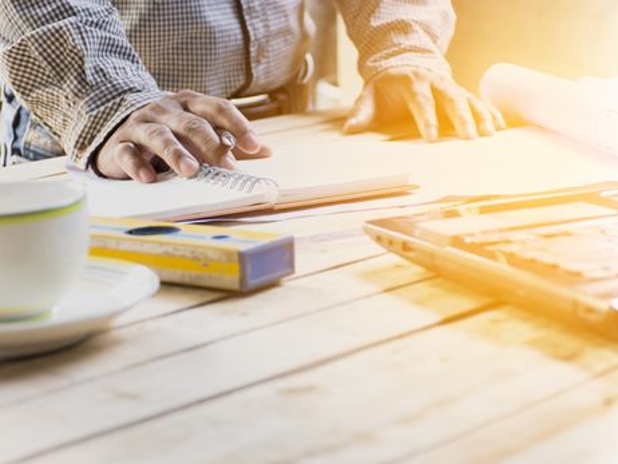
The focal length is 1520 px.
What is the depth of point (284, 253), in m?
1.298
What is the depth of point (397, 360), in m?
1.148
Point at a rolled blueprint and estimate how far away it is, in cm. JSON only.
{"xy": [590, 110], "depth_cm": 181.1}
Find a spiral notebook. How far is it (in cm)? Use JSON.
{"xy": [245, 189], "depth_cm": 153.1}
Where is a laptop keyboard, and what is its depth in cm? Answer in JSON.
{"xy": [574, 246], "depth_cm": 125.1}
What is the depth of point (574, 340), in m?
1.178
